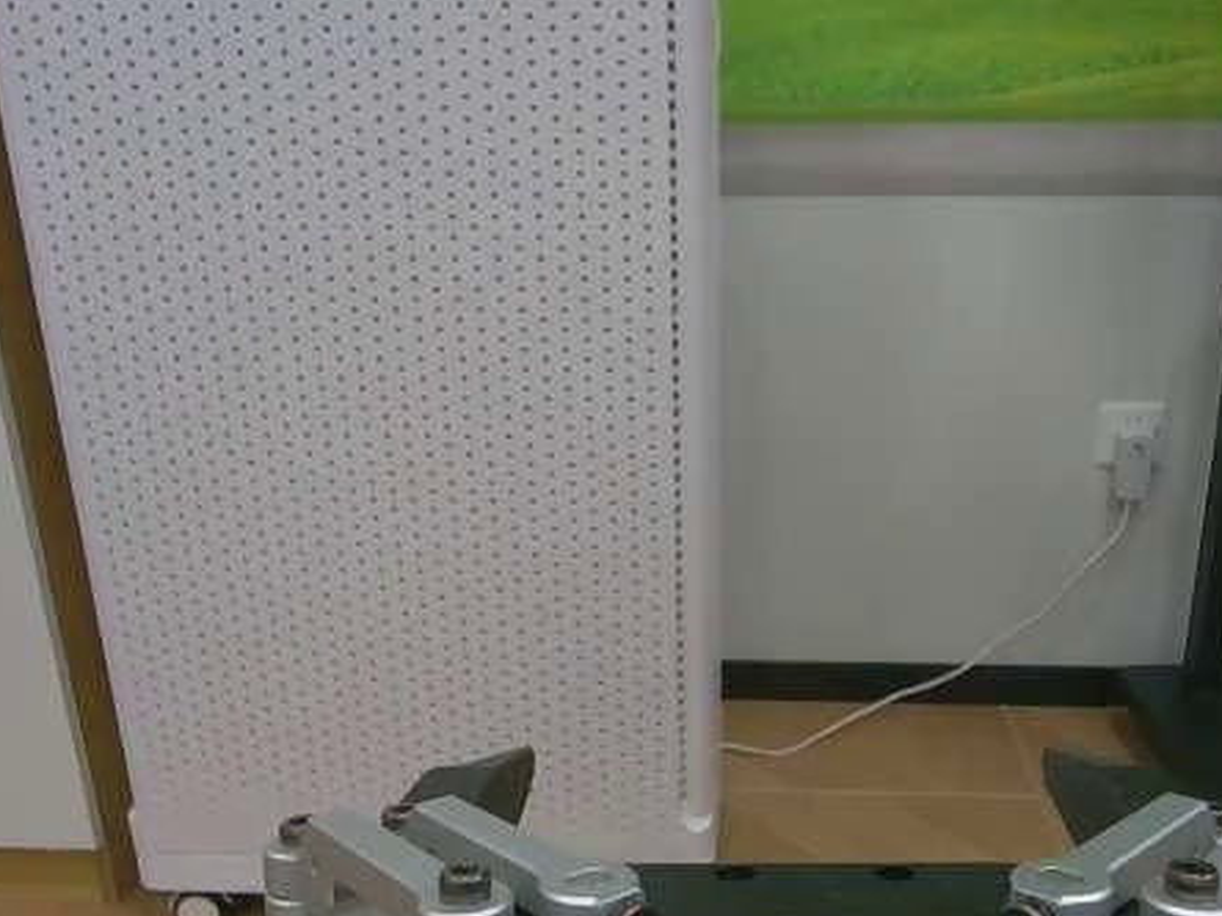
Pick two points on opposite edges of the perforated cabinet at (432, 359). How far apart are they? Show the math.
Physical size ≈ 55.6 cm
Opposite edges: (54, 366), (716, 354)
Size in the image = sqrt((716 - 54)^2 + (366 - 354)^2) = 662 px
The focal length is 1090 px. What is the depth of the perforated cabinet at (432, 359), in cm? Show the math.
Depth = focal length * physical size / size in the image = 1090 * 55.6 / 662 = 91.5 cm
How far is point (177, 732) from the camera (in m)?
1.001
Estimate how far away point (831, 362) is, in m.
1.408
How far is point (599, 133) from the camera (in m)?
0.828
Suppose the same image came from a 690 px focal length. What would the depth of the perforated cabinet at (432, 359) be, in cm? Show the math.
Depth = focal length * physical size / size in the image = 690 * 55.6 / 662 = 58.0 cm
